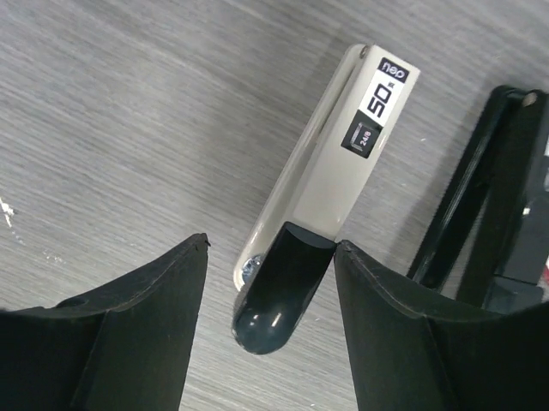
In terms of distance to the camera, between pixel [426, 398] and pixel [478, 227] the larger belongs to pixel [478, 227].
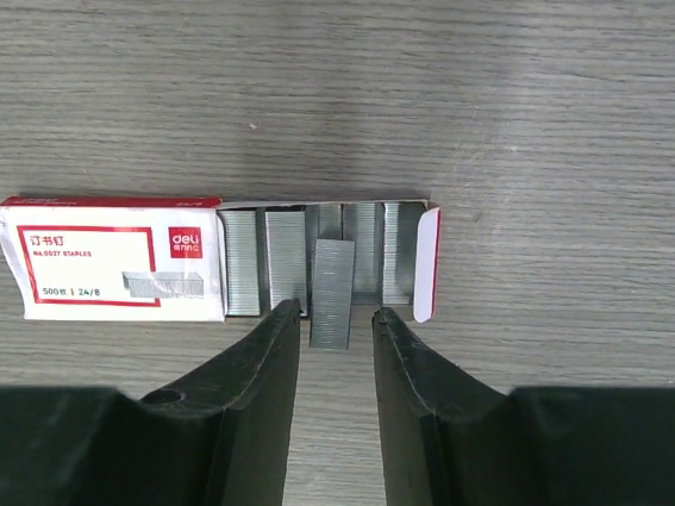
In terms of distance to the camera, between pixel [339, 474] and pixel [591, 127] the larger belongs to pixel [339, 474].
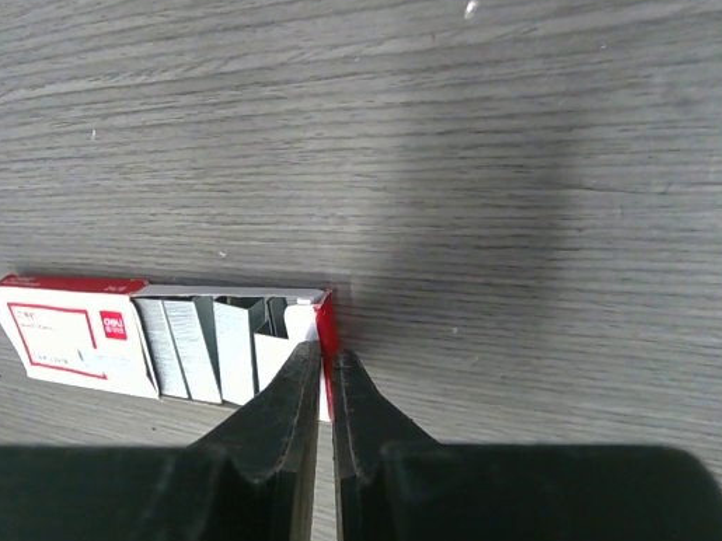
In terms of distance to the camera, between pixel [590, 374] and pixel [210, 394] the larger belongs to pixel [210, 394].
